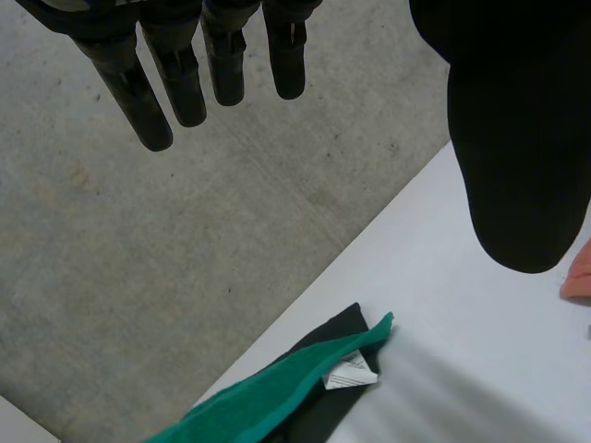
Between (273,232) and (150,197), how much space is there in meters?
0.222

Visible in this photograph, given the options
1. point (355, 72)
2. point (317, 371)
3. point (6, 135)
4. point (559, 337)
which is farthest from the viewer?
point (355, 72)

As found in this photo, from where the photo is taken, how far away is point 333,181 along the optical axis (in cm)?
69.6

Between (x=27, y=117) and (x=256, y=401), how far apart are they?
1.845ft

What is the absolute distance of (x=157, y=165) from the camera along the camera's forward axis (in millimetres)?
619

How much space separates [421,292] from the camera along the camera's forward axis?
39.4cm

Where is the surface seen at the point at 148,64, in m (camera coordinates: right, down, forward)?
(-0.251, -0.272, 0.609)

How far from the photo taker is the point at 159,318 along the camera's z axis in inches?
24.71

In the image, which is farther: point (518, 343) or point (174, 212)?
point (174, 212)

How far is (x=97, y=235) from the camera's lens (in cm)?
60.0

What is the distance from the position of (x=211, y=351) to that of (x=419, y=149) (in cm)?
56.2

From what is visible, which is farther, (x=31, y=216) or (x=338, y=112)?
(x=338, y=112)

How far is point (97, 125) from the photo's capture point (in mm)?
595

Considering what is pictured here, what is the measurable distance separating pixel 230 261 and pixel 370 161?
1.087 feet

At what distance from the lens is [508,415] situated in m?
0.228

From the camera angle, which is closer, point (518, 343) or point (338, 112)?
point (518, 343)

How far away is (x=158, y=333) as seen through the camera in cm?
62.8

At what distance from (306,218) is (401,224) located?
0.598 feet

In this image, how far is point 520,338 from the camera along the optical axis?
26.3 cm

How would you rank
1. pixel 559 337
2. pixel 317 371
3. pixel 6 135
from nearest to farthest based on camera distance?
pixel 559 337 < pixel 317 371 < pixel 6 135

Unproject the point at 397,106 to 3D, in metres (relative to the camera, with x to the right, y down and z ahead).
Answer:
(0.202, -0.236, 0.722)

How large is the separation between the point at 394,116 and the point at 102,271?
2.000ft

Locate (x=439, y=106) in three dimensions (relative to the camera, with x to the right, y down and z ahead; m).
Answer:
(0.294, -0.244, 0.745)
